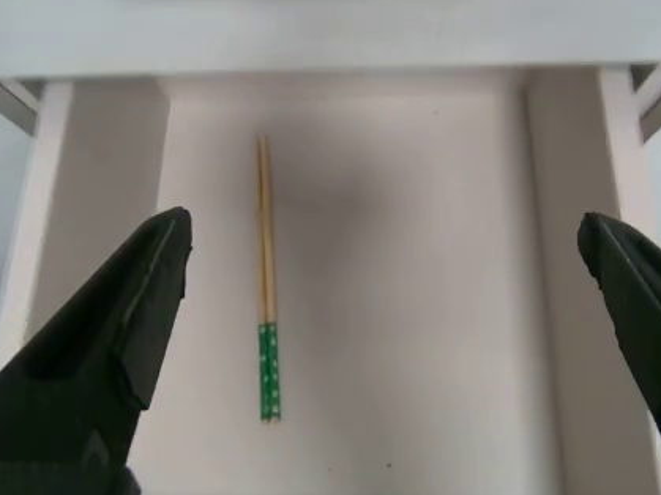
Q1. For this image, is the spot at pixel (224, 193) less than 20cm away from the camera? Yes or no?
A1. no

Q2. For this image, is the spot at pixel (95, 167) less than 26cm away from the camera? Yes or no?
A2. no

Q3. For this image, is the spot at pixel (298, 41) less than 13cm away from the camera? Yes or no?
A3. no

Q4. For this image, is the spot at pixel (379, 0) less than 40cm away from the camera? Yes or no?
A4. yes

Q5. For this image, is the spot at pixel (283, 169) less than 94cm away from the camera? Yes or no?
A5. yes

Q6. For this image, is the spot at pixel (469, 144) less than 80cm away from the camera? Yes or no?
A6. yes

